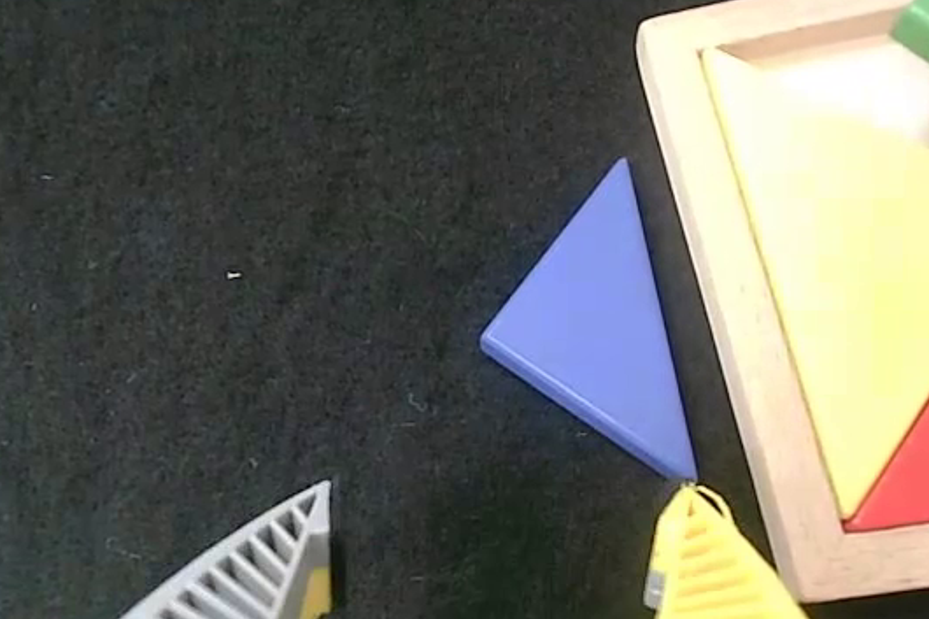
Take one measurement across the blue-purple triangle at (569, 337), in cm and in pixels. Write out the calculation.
Physical size ≈ 3.3 cm
Opposite edges: (488, 356), (662, 317)
Size in pixels = √((662 − 488)² + (356 − 317)²) = 178 px
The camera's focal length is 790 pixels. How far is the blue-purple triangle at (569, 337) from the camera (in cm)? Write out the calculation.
Distance = focal length × physical size ÷ size in pixels = 790 × 3.3 ÷ 178 = 14.6 cm
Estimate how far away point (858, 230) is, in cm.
14.8
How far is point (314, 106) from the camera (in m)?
0.180
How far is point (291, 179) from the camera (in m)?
0.175
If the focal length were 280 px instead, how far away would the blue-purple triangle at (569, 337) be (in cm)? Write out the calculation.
Distance = focal length × physical size ÷ size in pixels = 280 × 3.3 ÷ 178 = 5.2 cm
